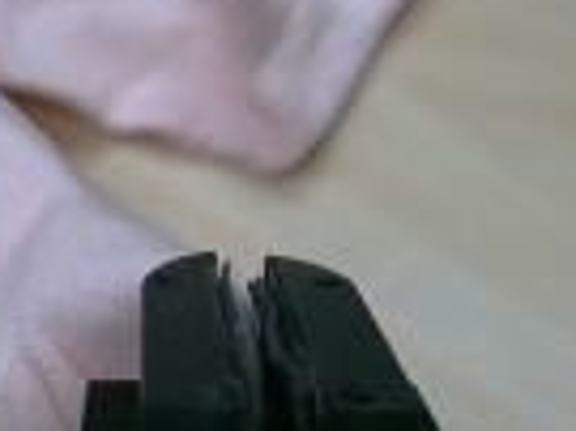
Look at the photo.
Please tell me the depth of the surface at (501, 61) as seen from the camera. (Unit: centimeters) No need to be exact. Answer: 21 centimeters.
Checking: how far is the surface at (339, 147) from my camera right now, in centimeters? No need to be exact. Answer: 20 centimeters.
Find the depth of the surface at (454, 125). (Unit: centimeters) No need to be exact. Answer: 20 centimeters.
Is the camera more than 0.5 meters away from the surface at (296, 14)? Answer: Nope.
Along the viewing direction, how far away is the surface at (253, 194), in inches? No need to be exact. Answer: 8 inches.
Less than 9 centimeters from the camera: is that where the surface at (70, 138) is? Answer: Nope.
